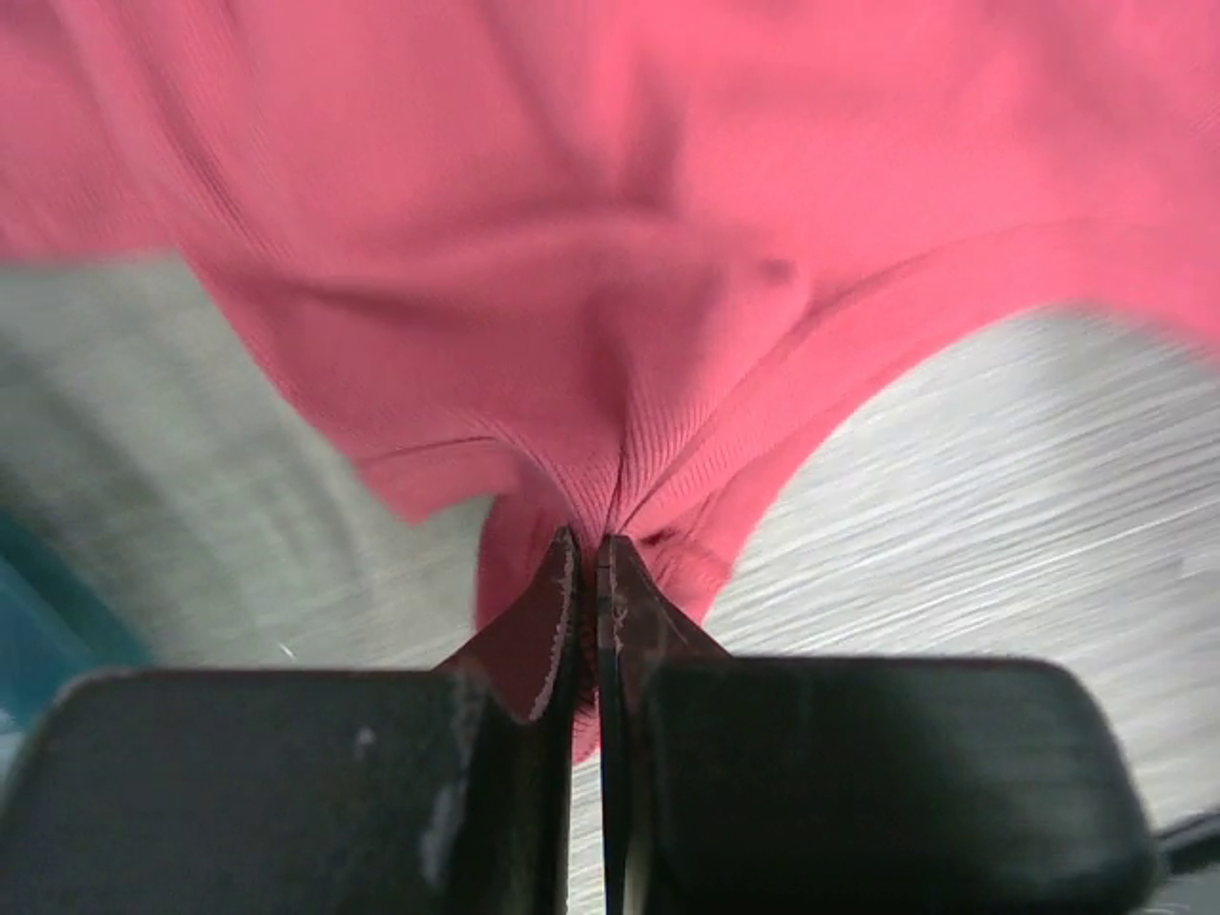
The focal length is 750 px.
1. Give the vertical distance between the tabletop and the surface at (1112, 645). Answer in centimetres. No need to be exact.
0 centimeters
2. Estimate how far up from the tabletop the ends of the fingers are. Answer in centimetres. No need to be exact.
6 centimeters
